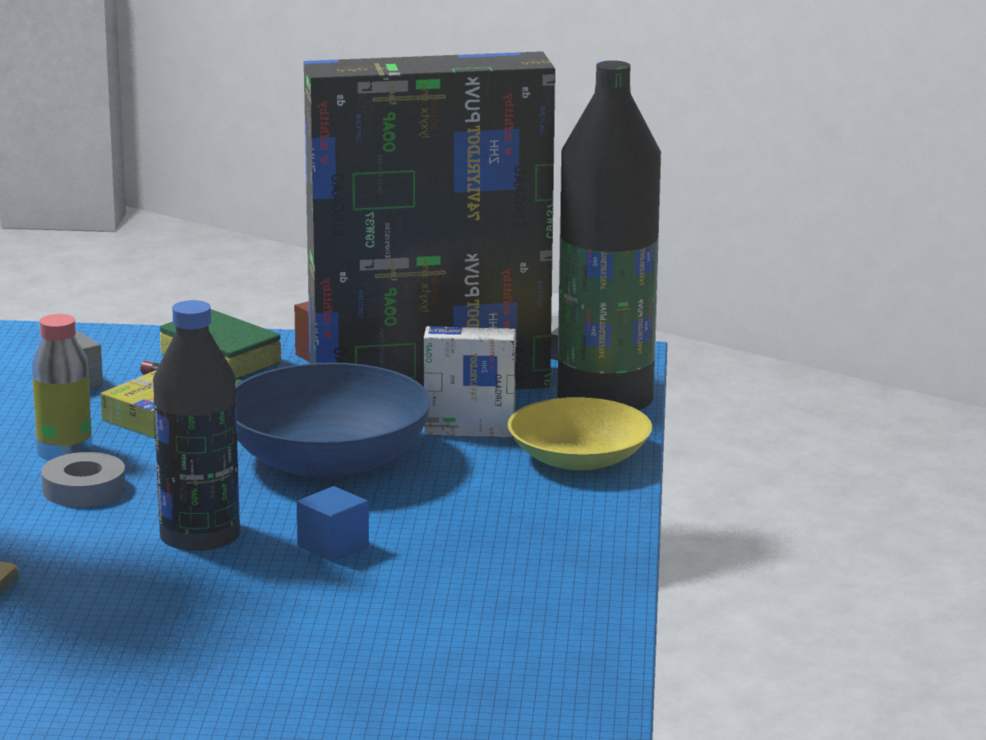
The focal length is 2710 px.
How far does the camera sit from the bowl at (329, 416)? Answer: Maybe 2.39 m.
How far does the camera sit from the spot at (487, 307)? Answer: Maybe 2.45 m.
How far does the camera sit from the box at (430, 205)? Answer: Maybe 2.40 m.
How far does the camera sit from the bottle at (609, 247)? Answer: Maybe 2.37 m.
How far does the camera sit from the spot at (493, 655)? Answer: Maybe 2.00 m.
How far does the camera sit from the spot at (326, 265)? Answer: Maybe 2.41 m.
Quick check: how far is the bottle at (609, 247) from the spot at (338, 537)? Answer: approx 0.40 m
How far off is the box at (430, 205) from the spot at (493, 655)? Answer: Roughly 0.54 m.
